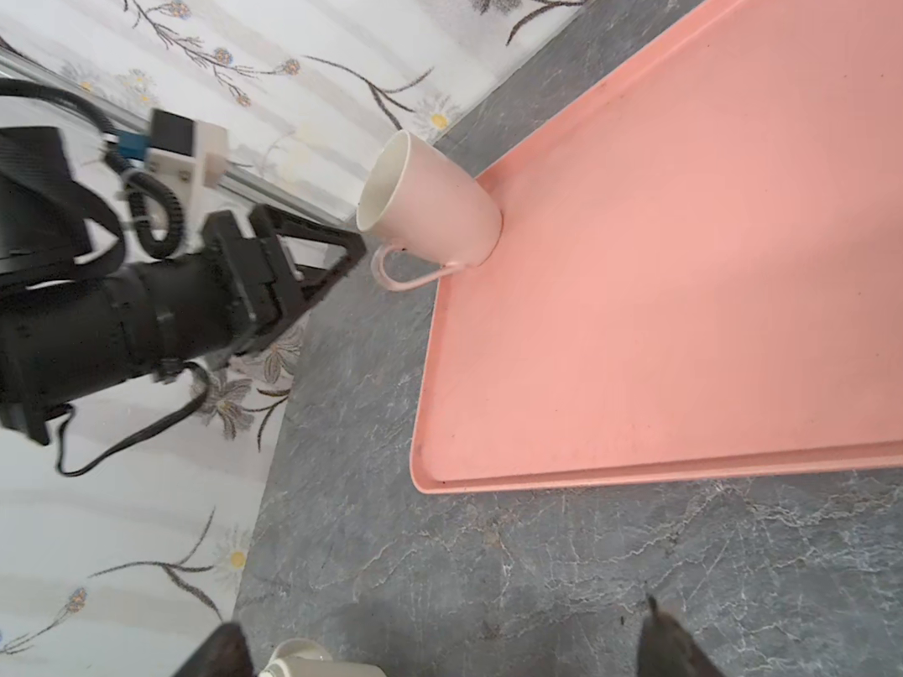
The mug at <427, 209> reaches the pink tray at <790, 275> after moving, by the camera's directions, 0.166 m to the right, 0.062 m down and 0.169 m back.
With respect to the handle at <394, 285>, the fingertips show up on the right side of the frame.
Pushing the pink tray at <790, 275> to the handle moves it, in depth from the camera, farther
